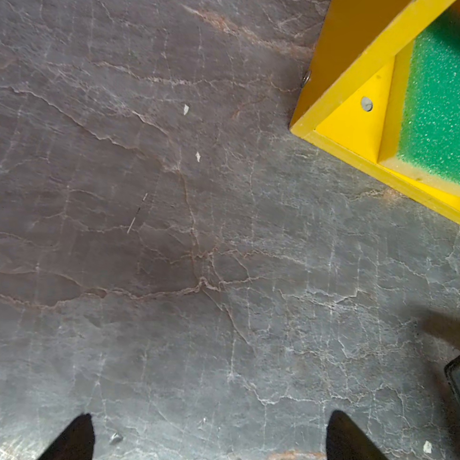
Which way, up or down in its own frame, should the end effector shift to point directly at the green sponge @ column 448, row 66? up
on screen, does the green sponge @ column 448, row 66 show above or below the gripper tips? above
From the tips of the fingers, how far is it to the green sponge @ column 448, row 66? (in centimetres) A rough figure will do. about 26 cm
